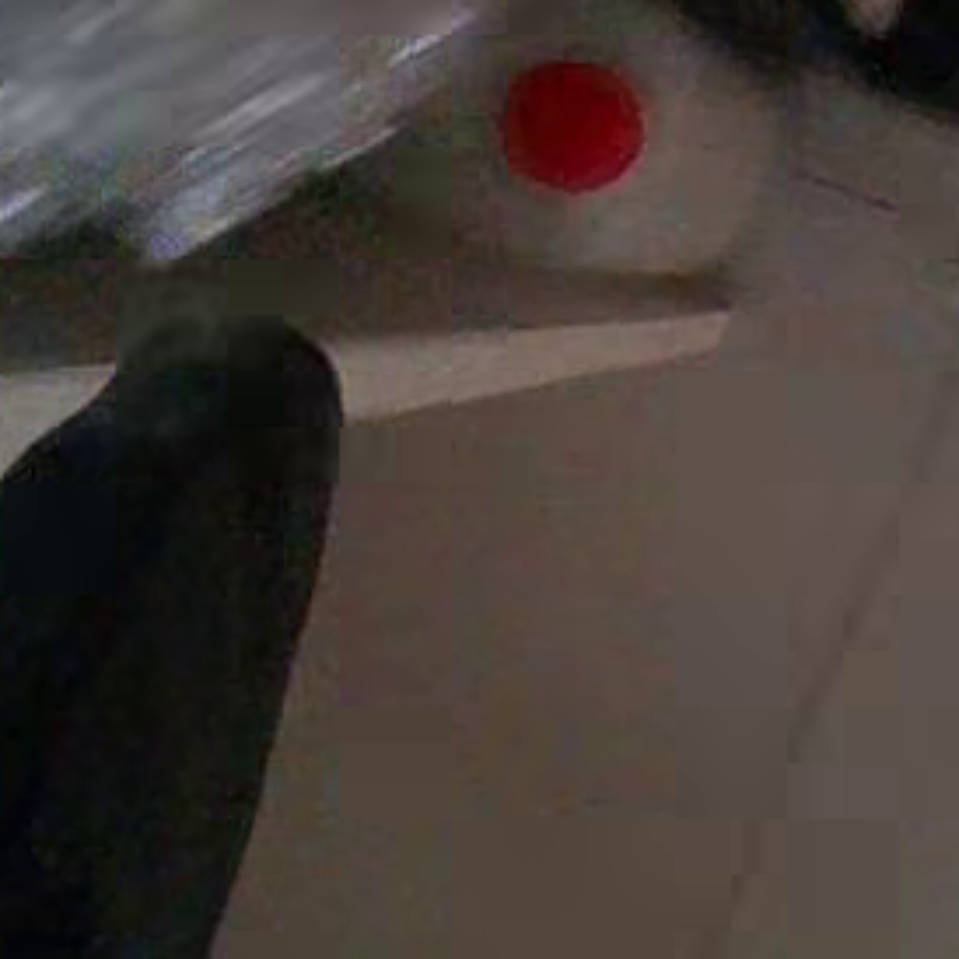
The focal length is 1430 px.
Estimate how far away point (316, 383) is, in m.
0.097
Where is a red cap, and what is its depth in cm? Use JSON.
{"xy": [582, 124], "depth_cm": 50.4}
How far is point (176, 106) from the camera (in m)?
0.150
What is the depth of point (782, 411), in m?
0.678
